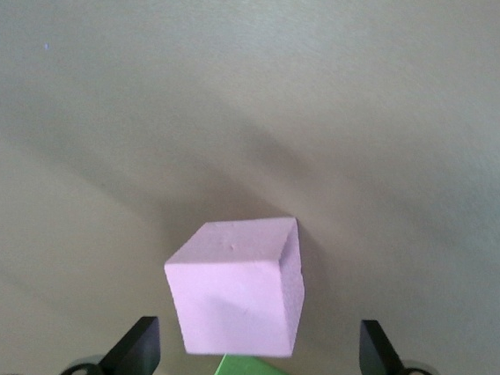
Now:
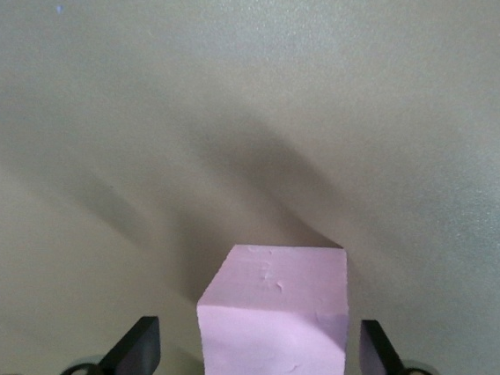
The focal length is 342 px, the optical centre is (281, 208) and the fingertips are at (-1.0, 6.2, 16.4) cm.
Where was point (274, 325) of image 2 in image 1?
[224, 276]
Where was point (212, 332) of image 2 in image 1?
[179, 286]
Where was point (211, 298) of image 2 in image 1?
[176, 259]
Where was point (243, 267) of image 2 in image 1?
[207, 237]
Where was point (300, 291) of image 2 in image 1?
[247, 249]
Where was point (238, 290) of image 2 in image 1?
[199, 253]
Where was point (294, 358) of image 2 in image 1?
[244, 302]
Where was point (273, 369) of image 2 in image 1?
[230, 313]
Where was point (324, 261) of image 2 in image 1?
[274, 226]
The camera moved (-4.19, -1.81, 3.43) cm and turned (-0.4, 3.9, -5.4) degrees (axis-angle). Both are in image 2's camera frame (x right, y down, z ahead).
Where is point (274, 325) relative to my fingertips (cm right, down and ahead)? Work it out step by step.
Same point in image 1: (224, 276)
Lens distortion: small
Corrected for the turn = (224, 276) rotated by (0.4, -3.9, 5.4) degrees = (194, 268)
Parallax in x = 194 - 274 = -80 px
Pixels from centre = 194 - 281 = -87 px
Depth = (focal length * move right - pixels from centre * move ahead) / parallax = (342 * (-4.19) - (-87) * 3.43) / (-80) = (-1432.98 - (-298.41)) / (-80) = -1134.57 / (-80) = 14.2 cm
Right of the camera = (x - centre x) * depth / focal length = (274 - 281) * 14.2 / 342 = -0.3 cm
Down from the camera = (y - centre y) * depth / focal length = (325 - 208) * 14.2 / 342 = 4.9 cm
Offset = (right, down, depth) - fingertips = (-0.3, 4.9, 14.2) - (-1.0, 6.2, 16.4) = (0.7, -1.3, -2.2) cm
Between the fingers? maybe
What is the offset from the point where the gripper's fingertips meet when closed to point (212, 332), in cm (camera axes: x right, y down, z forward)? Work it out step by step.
Same point in image 1: (179, 286)
Lens distortion: small
Corrected for the turn = (179, 286) rotated by (0.4, -3.9, 5.4) degrees = (146, 274)
Parallax in x = 146 - 212 = -66 px
Pixels from centre = 146 - 281 = -135 px
Depth = (focal length * move right - pixels from centre * move ahead) / parallax = (342 * (-4.19) - (-135) * 3.43) / (-66) = (-1432.98 - (-463.05)) / (-66) = -969.93 / (-66) = 14.7 cm
Right of the camera = (x - centre x) * depth / focal length = (212 - 281) * 14.7 / 342 = -3.0 cm
Down from the camera = (y - centre y) * depth / focal length = (332 - 208) * 14.7 / 342 = 5.3 cm
Offset = (right, down, depth) - fingertips = (-3.0, 5.3, 14.7) - (-1.0, 6.2, 16.4) = (-2.0, -0.9, -1.7) cm
Between the fingers? maybe
